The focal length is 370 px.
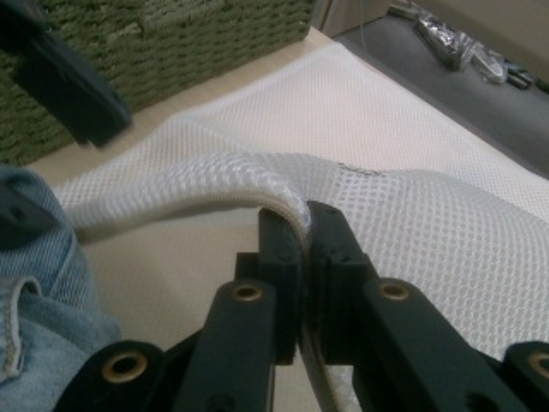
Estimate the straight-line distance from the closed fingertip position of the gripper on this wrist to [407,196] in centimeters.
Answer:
9.3

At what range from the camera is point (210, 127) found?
30.9 cm

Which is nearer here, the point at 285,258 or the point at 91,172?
the point at 285,258

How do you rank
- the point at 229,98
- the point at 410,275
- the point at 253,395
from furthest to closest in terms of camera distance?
the point at 229,98 > the point at 410,275 > the point at 253,395

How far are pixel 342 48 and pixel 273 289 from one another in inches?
16.09

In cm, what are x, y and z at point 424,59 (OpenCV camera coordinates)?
(73.6, -72.1, 184.8)

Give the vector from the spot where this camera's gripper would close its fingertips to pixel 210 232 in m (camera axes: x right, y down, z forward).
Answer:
(-0.048, 0.011, 0.136)

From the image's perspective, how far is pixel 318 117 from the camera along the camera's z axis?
35.5 cm

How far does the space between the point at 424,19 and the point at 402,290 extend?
2.255 m

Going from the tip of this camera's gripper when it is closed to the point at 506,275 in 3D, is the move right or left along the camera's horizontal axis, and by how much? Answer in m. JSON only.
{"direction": "right", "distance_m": 0.107}

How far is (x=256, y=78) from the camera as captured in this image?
370mm

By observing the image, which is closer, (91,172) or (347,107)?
(91,172)

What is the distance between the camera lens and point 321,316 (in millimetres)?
78

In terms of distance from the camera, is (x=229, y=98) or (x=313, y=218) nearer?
(x=313, y=218)

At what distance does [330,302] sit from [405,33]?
86.78 inches

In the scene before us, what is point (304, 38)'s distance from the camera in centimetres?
43.2

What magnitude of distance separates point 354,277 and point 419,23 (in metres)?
2.256

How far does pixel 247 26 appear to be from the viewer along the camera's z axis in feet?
1.130

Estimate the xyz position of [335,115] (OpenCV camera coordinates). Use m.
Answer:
(0.058, -0.087, 0.362)

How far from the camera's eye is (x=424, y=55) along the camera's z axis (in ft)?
6.139

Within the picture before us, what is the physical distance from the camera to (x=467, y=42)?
1809 mm

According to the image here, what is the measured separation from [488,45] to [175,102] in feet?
4.609

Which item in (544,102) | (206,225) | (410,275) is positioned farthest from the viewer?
(544,102)

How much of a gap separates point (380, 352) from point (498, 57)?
228.2 centimetres

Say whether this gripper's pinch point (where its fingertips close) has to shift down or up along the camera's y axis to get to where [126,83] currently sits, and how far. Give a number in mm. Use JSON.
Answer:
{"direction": "up", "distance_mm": 99}

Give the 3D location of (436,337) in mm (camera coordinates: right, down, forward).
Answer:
(25, 20, 58)

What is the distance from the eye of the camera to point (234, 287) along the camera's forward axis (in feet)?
0.231
